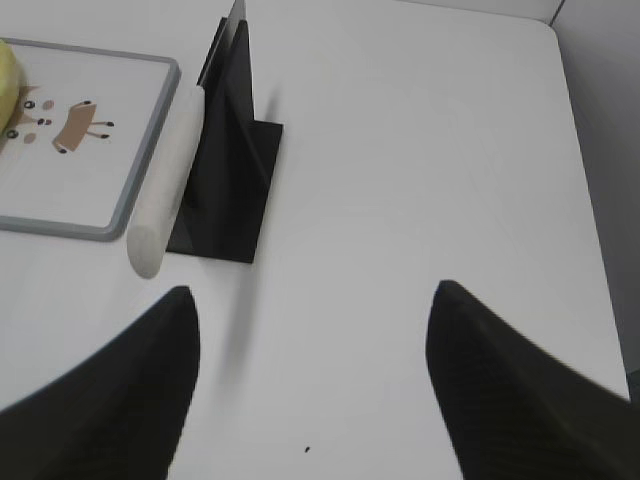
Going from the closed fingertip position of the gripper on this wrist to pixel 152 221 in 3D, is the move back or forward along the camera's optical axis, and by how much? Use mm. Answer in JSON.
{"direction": "forward", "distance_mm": 135}

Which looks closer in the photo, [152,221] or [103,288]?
[152,221]

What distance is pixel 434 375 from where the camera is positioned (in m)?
0.116

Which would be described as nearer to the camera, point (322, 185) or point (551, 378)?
point (551, 378)

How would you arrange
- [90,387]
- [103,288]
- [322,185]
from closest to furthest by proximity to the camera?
[90,387] < [103,288] < [322,185]

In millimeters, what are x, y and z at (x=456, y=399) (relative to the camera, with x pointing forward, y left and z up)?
(102, -28, -37)

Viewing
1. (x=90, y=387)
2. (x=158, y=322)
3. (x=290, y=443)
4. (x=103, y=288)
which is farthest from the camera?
(x=103, y=288)

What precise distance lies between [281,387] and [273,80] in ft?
1.039

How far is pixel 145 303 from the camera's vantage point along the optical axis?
38.6 centimetres

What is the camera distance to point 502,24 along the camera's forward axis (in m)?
0.593

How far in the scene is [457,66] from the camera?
1.807ft

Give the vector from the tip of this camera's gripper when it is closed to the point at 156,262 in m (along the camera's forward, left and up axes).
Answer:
(0.142, 0.087, 0.003)

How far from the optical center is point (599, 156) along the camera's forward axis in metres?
0.563

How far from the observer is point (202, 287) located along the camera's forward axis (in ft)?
1.298

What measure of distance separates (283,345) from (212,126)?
17.1 centimetres

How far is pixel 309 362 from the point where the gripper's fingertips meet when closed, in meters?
0.262

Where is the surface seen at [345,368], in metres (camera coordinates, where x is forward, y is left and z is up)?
(0.369, -0.018, -0.110)

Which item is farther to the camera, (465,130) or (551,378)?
(465,130)

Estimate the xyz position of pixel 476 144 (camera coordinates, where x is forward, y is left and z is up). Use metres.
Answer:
(0.493, -0.155, 0.077)

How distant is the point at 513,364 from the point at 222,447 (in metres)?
0.303

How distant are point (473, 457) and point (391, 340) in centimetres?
29.3

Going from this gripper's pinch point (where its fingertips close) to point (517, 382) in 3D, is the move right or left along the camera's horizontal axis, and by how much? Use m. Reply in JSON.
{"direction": "right", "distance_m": 0.032}

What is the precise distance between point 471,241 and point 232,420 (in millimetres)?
246

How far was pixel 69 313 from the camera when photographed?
378mm

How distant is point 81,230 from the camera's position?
40.7cm

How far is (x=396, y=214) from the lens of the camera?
1.456 feet

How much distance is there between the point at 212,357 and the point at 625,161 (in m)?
0.465
